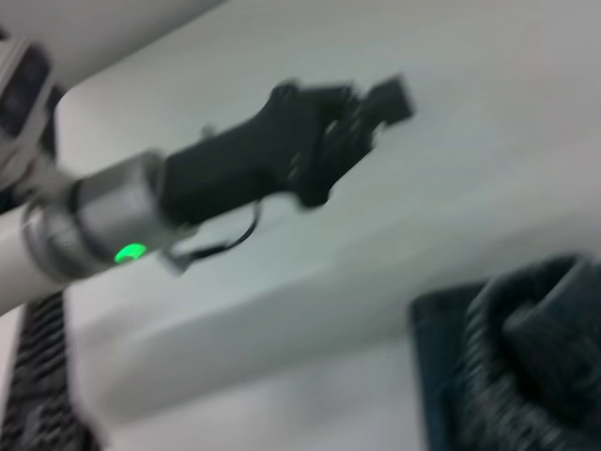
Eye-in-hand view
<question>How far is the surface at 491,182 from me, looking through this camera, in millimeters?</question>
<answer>about 373 mm</answer>
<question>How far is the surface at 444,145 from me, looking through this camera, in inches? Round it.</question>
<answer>about 16 in</answer>
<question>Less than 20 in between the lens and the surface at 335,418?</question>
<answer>yes</answer>
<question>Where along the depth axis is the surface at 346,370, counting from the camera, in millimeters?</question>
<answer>about 345 mm</answer>
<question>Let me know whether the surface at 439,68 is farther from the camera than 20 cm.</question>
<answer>yes</answer>
